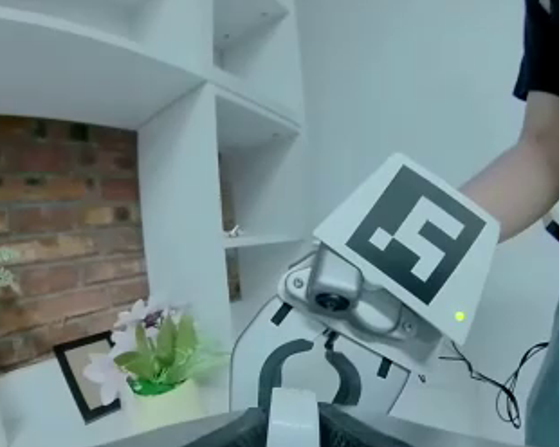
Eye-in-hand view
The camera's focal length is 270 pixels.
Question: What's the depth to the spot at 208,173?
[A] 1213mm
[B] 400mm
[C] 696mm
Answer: B

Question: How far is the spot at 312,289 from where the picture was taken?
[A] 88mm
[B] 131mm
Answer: B

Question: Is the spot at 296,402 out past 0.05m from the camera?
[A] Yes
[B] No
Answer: A

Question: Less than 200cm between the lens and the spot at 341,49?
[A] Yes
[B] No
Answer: A

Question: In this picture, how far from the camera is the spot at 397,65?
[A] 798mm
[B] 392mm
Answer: A

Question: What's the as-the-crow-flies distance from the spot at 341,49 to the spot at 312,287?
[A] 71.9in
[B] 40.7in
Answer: B

